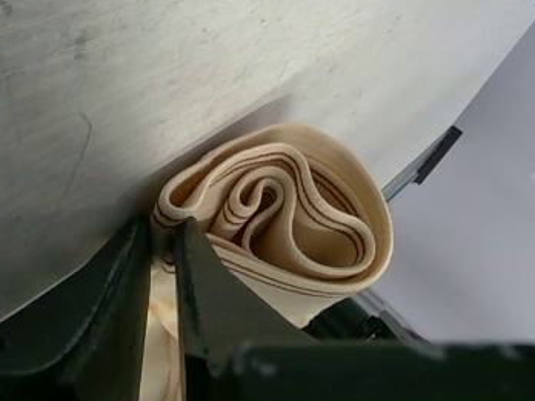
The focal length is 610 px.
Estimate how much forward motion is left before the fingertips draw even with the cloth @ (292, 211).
About 7 millimetres.
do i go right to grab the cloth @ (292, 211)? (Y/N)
Y
